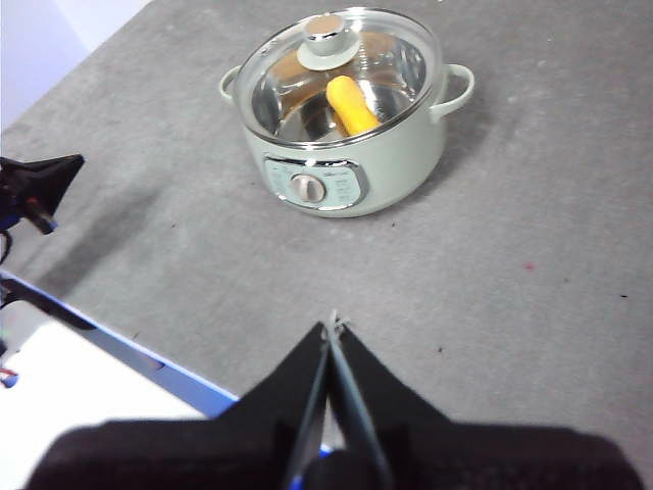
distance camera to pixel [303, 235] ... 56.6 centimetres
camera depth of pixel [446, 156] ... 59.0 centimetres
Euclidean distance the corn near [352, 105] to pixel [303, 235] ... 16.7 centimetres
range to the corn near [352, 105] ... 55.0 centimetres
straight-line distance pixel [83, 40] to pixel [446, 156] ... 139.5 centimetres
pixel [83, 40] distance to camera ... 146.8 centimetres
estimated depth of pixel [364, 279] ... 51.4 centimetres
